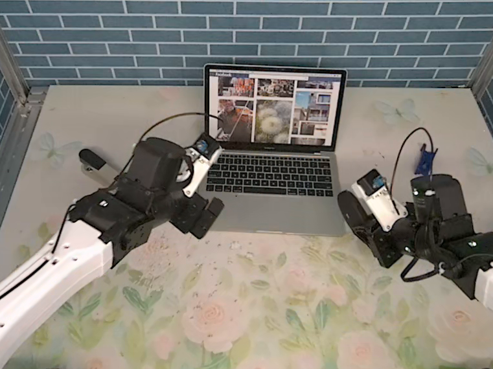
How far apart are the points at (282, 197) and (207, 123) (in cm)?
23.2
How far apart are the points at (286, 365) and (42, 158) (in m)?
0.689
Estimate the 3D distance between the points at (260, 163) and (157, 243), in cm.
29.1
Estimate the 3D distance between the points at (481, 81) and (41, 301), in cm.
116.8
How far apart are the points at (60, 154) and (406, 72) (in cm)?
88.1
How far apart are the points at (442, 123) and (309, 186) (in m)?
0.407
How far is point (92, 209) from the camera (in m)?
0.570
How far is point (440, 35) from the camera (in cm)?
114.0
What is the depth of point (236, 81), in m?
1.026
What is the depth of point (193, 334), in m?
0.850
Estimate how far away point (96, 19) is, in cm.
110.9
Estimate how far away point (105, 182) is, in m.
1.023
